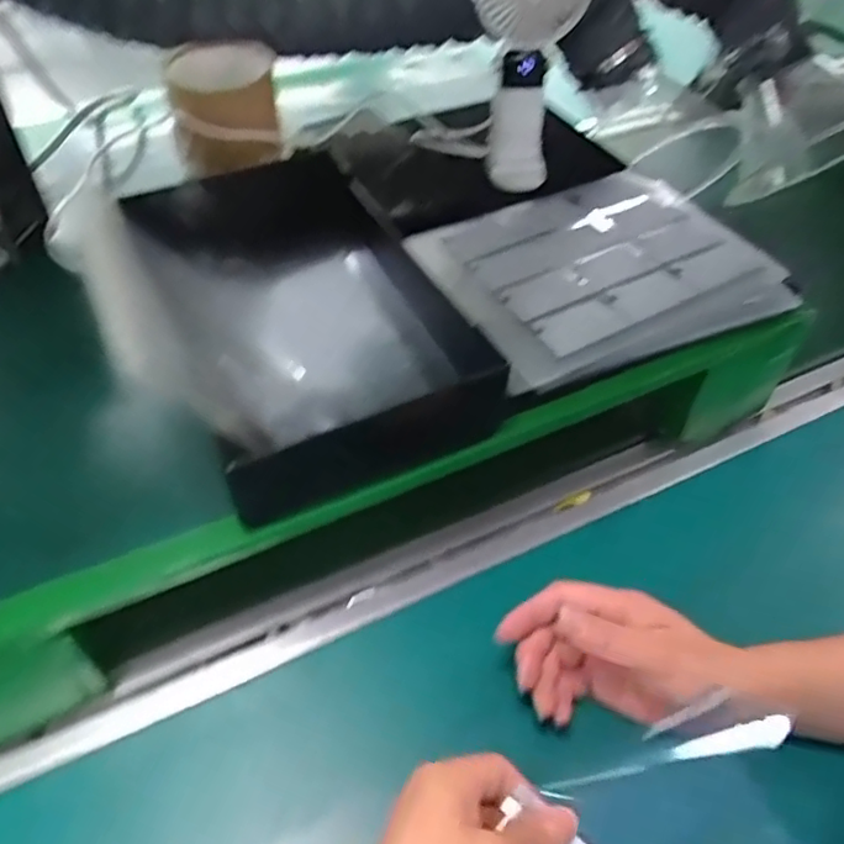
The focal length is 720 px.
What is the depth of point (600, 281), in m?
0.480
